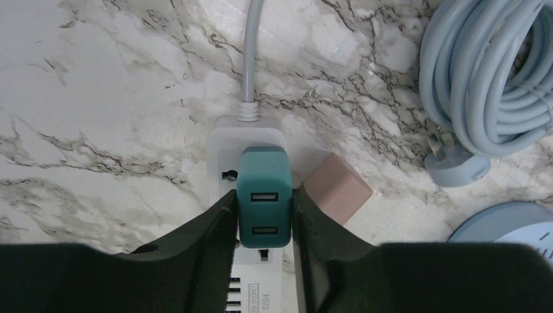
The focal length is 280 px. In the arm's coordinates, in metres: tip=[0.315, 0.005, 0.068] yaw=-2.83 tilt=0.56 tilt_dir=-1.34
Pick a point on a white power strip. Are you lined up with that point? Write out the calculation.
White power strip: at (256, 274)
Where the gripper would land: (265, 195)
Offset right in the image ≈ -0.007 m
Offset up in the image ≈ -0.076 m
Image right, in the arm's axes = (cos(yaw), sin(yaw)) = (cos(-2.83), sin(-2.83)) = (-0.952, -0.307)
Image up, in the arm's axes = (-sin(yaw), cos(yaw)) = (0.307, -0.952)
Move = offset right × image right + offset up × image up = -0.007 × (-0.952, -0.307) + (-0.076) × (0.307, -0.952) = (-0.017, 0.075) m
New position = tip + move = (0.315, 0.005) + (-0.017, 0.075) = (0.298, 0.080) m
Length of the move = √((-0.017)² + 0.075²) = 0.077 m
Lined up (within 0.02 m)? 0.077 ≥ 0.02, so no
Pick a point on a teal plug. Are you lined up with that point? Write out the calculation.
Teal plug: at (263, 184)
Where the gripper would land: (265, 195)
Offset right in the image ≈ 0.000 m
Offset up in the image ≈ 0.014 m
Image right, in the arm's axes = (cos(yaw), sin(yaw)) = (cos(-2.83), sin(-2.83)) = (-0.952, -0.307)
Image up, in the arm's axes = (-sin(yaw), cos(yaw)) = (0.307, -0.952)
Move = offset right × image right + offset up × image up = 0.000 × (-0.952, -0.307) + 0.014 × (0.307, -0.952) = (0.004, -0.013) m
New position = tip + move = (0.315, 0.005) + (0.004, -0.013) = (0.319, -0.008) m
Length of the move = √(0.004² + (-0.013)²) = 0.014 m
Lined up (within 0.02 m)? 0.014 < 0.02, so yes
